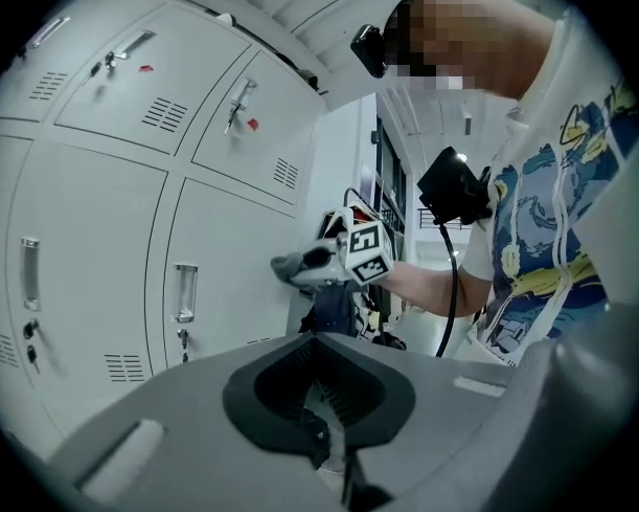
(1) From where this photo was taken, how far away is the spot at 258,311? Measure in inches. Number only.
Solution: 13.6
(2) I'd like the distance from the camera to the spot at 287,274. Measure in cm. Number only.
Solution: 29.6
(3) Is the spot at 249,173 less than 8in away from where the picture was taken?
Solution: no
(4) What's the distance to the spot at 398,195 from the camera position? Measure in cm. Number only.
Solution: 421.7
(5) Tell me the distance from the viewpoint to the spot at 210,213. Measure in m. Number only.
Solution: 0.253
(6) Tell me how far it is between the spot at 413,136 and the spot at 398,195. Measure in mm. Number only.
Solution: 1815
